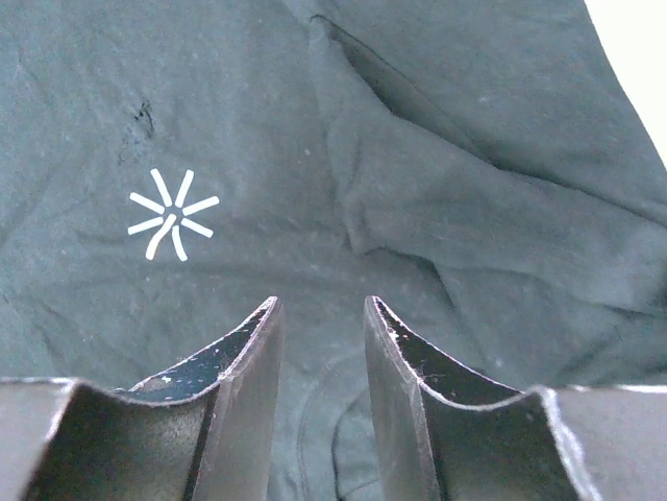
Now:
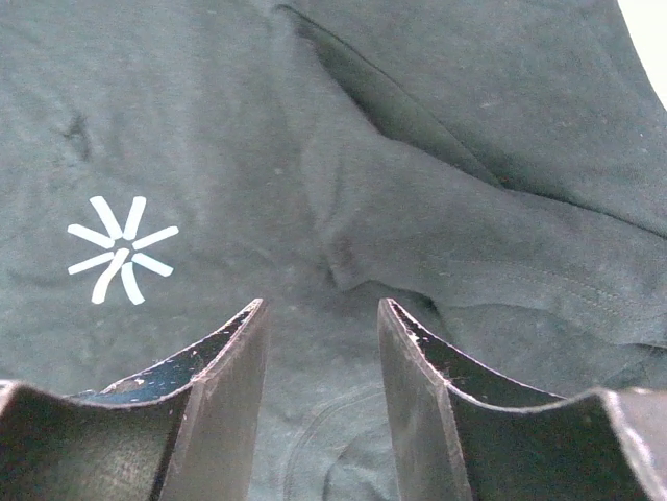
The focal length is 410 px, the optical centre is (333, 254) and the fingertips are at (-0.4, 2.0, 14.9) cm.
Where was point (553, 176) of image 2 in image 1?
[537, 159]
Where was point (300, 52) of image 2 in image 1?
[331, 51]
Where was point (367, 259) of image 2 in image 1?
[378, 226]
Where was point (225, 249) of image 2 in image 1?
[259, 216]
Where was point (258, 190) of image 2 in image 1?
[290, 167]
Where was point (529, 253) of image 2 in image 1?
[515, 220]
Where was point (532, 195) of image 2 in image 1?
[518, 174]
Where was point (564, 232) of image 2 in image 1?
[544, 204]
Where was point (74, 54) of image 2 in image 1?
[148, 53]
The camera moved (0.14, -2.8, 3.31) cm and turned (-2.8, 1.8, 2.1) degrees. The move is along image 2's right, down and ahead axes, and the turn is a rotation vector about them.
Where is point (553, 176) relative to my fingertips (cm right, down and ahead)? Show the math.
Same point in image 1: (537, 159)
Lens distortion: small
With the camera's turn undone = (537, 159) rotated by (2.8, -1.8, -2.1) degrees = (520, 132)
Disparity in y = 132 - 176 = -44 px
Pixels from centre = 132 - 254 = -122 px
Depth = (focal length * move down - pixels from centre * move ahead) / disparity = (410 * (-2.8) - (-122) * 3.31) / (-44) = (-1148 - (-403.82)) / (-44) = -744.18 / (-44) = 16.9 cm
Right of the camera ≈ 9.2 cm
Down from the camera ≈ -3.2 cm
From the fingertips = (right, down, depth) - fingertips = (9.2, -3.2, 16.9) - (-0.4, 2.0, 14.9) = (9.6, -5.2, 2.0) cm
Between the fingers? no
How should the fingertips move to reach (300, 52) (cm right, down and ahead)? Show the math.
Same point in image 1: (331, 51)
Lens distortion: small
With the camera's turn undone = (331, 51) rotated by (2.8, -1.8, -2.1) degrees = (310, 26)
Disparity in y = 26 - 52 = -26 px
Pixels from centre = 26 - 254 = -228 px
Depth = (focal length * move down - pixels from centre * move ahead) / disparity = (410 * (-2.8) - (-228) * 3.31) / (-26) = (-1148 - (-754.68)) / (-26) = -393.32 / (-26) = 15.1 cm
Right of the camera = (x - centre x) * depth / focal length = (300 - 333) * 15.1 / 410 = -1.2 cm
Down from the camera = (y - centre y) * depth / focal length = (52 - 254) * 15.1 / 410 = -7.4 cm
From the fingertips = (right, down, depth) - fingertips = (-1.2, -7.4, 15.1) - (-0.4, 2.0, 14.9) = (-0.8, -9.4, 0.2) cm
Between the fingers? no
